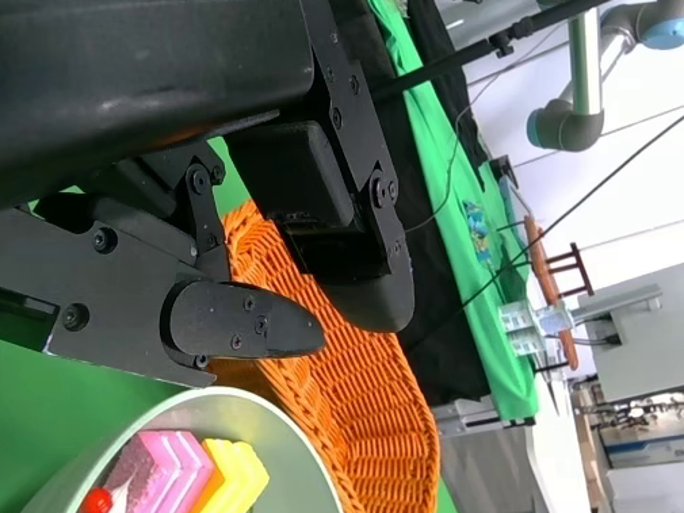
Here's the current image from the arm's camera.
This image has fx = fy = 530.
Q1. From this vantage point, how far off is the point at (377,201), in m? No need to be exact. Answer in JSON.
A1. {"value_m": 0.13}

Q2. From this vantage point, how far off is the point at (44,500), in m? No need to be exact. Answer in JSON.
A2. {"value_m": 0.19}

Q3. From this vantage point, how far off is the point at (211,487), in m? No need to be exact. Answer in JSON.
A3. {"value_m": 0.26}

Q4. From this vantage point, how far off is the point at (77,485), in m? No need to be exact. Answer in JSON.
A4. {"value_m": 0.18}

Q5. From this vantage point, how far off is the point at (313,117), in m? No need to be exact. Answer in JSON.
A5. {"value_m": 0.11}

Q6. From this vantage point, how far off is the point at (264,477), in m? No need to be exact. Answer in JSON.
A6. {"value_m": 0.28}

